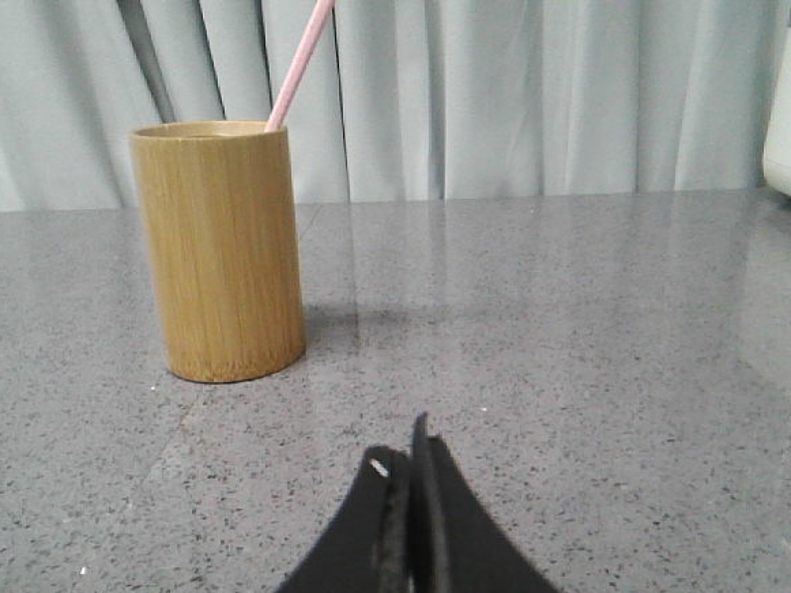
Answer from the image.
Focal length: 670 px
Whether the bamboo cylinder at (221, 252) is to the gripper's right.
no
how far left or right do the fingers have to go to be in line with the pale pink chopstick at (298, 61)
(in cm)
5.4 cm left
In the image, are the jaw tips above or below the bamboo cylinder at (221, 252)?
below
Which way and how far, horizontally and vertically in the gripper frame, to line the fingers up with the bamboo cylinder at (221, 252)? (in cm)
9.3 cm left / 2.1 cm down
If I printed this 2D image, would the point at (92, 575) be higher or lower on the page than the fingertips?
lower
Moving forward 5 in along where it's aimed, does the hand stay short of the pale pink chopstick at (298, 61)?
yes
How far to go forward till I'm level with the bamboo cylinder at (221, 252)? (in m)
about 0.230 m
